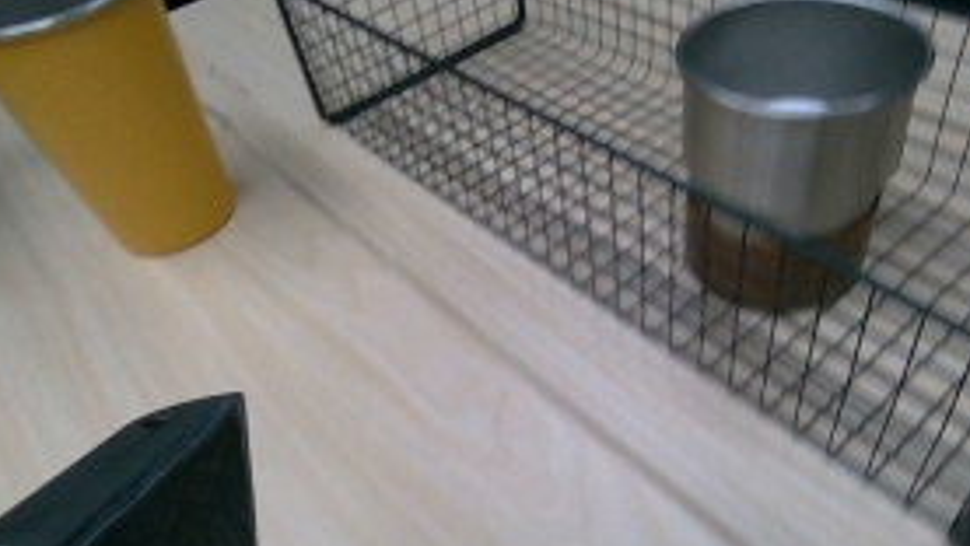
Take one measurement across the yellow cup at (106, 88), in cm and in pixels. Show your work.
Real size ≈ 7.1 cm
Edges: (40, 149), (170, 31)
Size in pixels = √((170 − 40)² + (149 − 31)²) = 176 px
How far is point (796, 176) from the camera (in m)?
0.232
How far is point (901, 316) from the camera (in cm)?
27.5
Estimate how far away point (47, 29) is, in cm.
26.5
